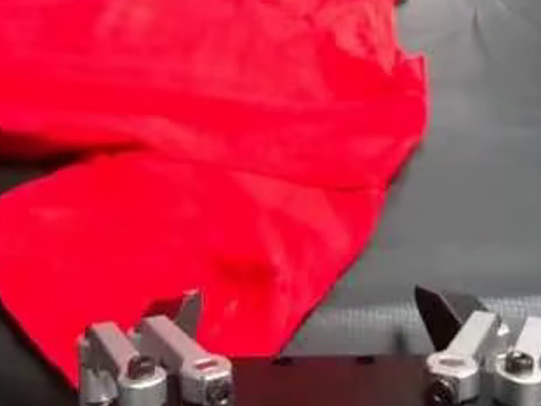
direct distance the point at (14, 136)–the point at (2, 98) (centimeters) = 4
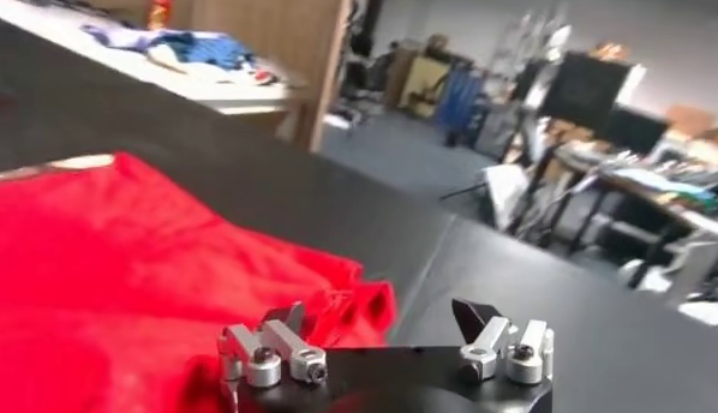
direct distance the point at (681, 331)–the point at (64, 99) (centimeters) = 78
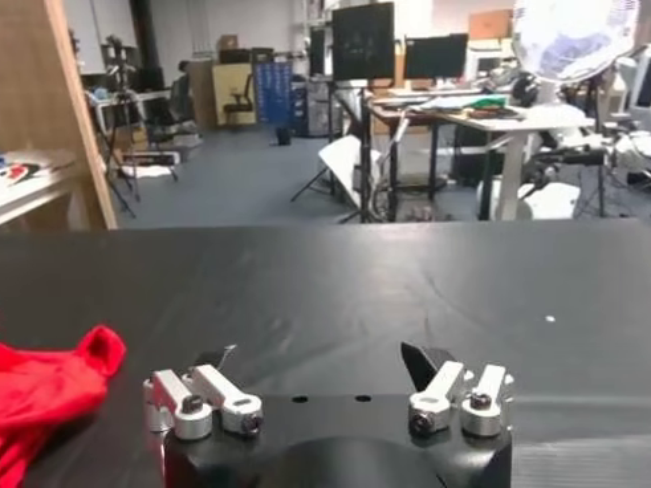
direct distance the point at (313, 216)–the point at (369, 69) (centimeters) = 131
